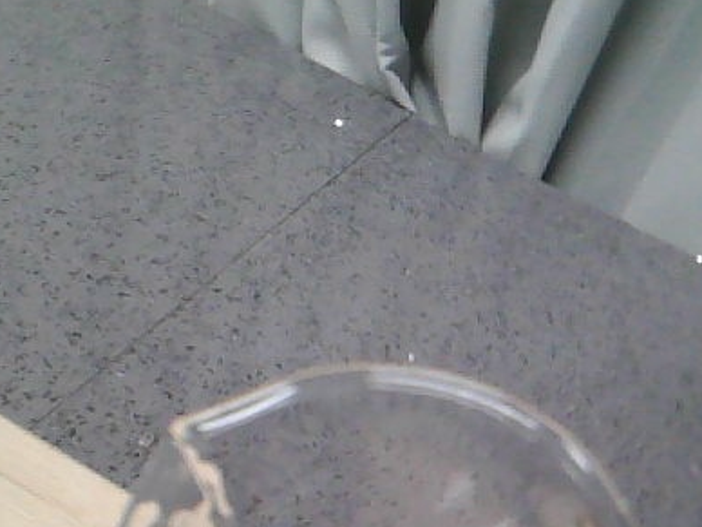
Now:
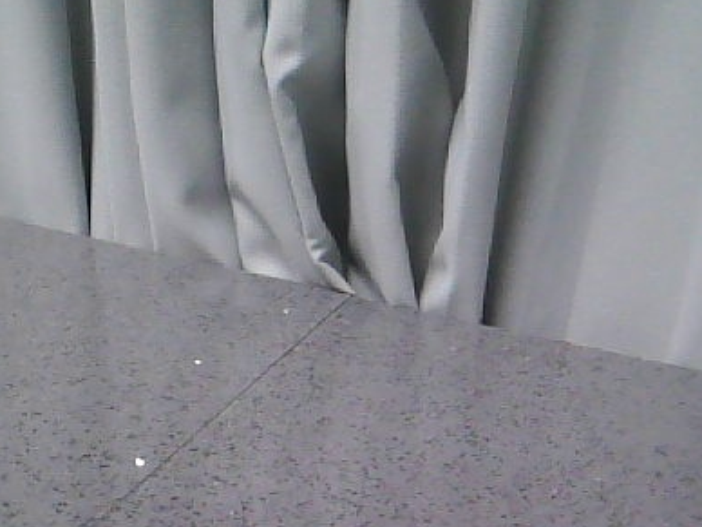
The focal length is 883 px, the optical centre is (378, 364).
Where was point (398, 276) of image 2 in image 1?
[468, 103]
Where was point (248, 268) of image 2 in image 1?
[307, 53]
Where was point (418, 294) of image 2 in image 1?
[484, 130]
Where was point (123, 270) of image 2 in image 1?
[170, 28]
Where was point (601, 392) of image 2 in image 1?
[646, 293]
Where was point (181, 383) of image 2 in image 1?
[215, 200]
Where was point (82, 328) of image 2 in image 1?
[117, 103]
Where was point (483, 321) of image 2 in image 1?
[544, 177]
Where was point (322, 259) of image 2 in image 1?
[390, 68]
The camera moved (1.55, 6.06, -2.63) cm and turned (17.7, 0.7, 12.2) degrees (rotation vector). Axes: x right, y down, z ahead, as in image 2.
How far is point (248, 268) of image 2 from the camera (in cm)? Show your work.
Match in image 1: (307, 53)
Lens distortion: small
Corrected for the turn = (307, 53) rotated by (-17.7, -0.7, -12.2) degrees = (268, 357)
Shift in y = 357 - 268 = 89 px
Pixels from centre = 357 - 364 = -7 px
Depth = (focal length * move down - pixels from centre * move ahead) / shift = (883 * 6.06 - (-7) * (-2.63)) / 89 = (5350.98 - 18.41) / 89 = 5332.57 / 89 = 59.9 cm
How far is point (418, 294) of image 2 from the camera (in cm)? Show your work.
Match in image 1: (484, 130)
Lens distortion: small
Corrected for the turn = (484, 130) rotated by (-17.7, -0.7, -12.2) degrees = (448, 391)
Shift in y = 391 - 294 = 97 px
Pixels from centre = 391 - 364 = 27 px
Depth = (focal length * move down - pixels from centre * move ahead) / shift = (883 * 6.06 - 27 * (-2.63)) / 97 = (5350.98 - (-71.01)) / 97 = 5421.99 / 97 = 55.9 cm
